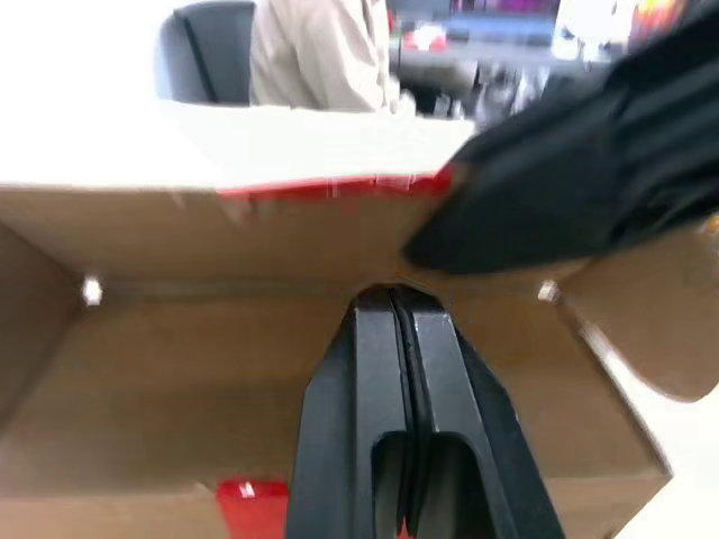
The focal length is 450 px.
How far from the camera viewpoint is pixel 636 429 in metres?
0.112

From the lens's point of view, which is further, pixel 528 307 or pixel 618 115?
pixel 528 307

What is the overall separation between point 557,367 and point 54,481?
12.7cm

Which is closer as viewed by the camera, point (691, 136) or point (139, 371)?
point (691, 136)

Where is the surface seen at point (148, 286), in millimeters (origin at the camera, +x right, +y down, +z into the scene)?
(-64, 4, 134)

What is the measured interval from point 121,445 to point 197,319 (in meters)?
0.038

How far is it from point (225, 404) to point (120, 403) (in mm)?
27

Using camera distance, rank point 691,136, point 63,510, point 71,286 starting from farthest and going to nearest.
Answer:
point 71,286 > point 63,510 > point 691,136

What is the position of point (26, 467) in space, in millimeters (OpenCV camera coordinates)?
(-73, 43, 96)

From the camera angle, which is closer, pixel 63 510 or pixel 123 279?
pixel 63 510

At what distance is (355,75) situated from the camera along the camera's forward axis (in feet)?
2.664

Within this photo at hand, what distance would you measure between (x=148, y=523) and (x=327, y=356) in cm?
6.3

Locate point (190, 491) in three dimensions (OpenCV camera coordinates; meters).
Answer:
(-0.035, 0.046, 0.091)

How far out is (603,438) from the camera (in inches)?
4.25

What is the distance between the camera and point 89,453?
99 mm

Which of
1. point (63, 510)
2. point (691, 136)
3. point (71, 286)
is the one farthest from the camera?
point (71, 286)

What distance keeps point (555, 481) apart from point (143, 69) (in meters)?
0.876

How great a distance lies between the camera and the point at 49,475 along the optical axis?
0.095 metres

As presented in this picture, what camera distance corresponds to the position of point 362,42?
795mm

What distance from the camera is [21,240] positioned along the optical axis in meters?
0.113

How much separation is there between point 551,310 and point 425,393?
0.330 ft

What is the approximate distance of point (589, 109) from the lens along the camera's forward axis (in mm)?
72

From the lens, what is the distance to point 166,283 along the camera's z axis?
5.23 inches
